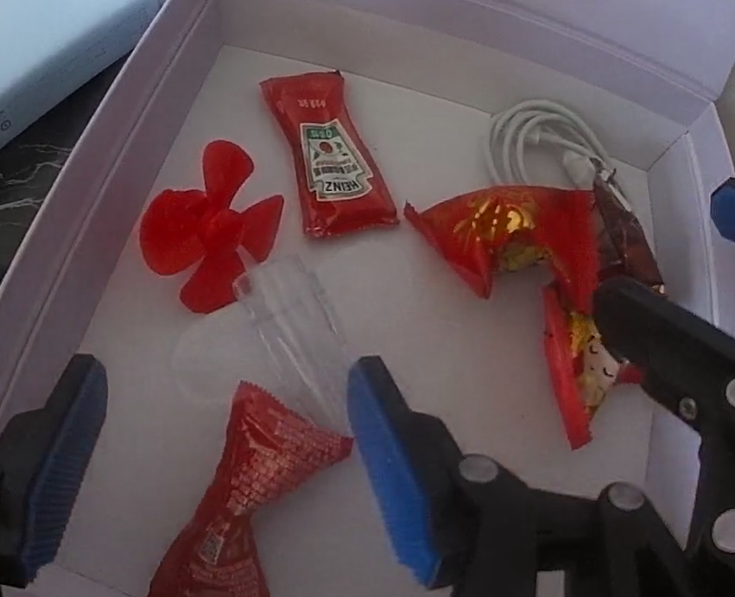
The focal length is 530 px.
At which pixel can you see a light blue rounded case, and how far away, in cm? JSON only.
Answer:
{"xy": [13, 89], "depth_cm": 15.8}

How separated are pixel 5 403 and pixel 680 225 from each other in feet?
0.831

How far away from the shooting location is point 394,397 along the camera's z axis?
108mm

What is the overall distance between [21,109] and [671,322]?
225 mm

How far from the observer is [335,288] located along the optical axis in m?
0.181

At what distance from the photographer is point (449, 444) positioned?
9.6 centimetres

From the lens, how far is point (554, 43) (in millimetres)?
180

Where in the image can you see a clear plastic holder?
(288, 339)

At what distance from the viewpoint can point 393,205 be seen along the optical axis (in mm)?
191

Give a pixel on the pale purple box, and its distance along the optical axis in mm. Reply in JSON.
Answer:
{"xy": [108, 123], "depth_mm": 133}

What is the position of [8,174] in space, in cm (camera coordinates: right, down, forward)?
(-14.2, -4.7, 17.2)

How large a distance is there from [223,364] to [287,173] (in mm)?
75

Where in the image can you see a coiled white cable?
(540,137)

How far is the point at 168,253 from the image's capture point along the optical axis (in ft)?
0.468

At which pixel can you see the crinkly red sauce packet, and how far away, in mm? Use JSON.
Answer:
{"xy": [237, 516], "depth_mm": 133}

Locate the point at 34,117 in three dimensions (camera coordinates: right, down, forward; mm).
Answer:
(-134, -73, 176)

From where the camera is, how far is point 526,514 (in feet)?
0.253

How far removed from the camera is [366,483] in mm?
162

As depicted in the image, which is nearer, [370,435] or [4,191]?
[370,435]

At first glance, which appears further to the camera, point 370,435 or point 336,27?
point 336,27

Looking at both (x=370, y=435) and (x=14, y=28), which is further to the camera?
(x=14, y=28)

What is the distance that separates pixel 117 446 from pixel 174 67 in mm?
131

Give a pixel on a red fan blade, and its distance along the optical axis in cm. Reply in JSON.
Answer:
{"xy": [207, 232], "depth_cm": 15.1}
